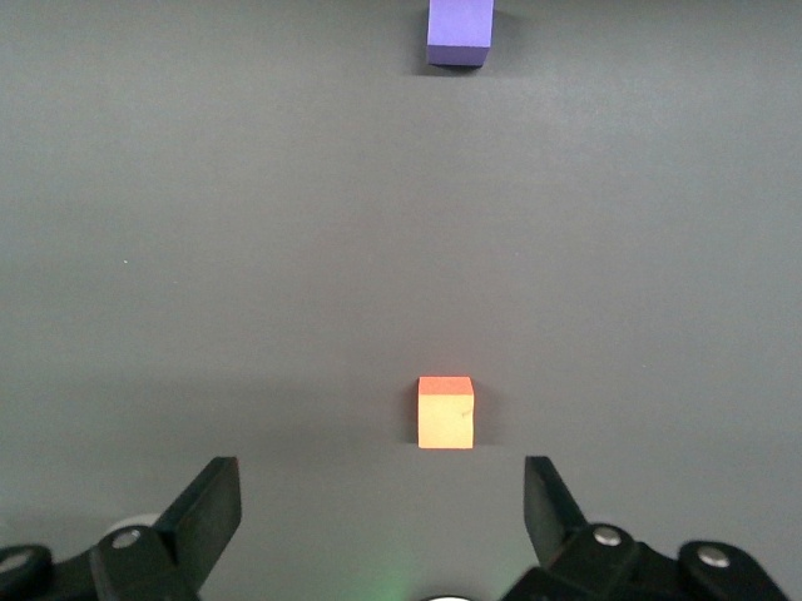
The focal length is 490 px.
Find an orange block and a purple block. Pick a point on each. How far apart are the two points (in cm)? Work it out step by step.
Orange block: pixel (445, 412), depth ≈ 53.5 cm
Purple block: pixel (460, 30), depth ≈ 46.8 cm
Gap across the image ≈ 38.6 cm
Depth gap = 53.5 − 46.8 = 6.7 cm
Total distance = √(gap across the image² + depth gap²) = √(38.6² + 6.7²) = 39.2 cm
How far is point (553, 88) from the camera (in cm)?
52.5
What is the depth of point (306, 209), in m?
0.559
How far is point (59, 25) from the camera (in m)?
0.537
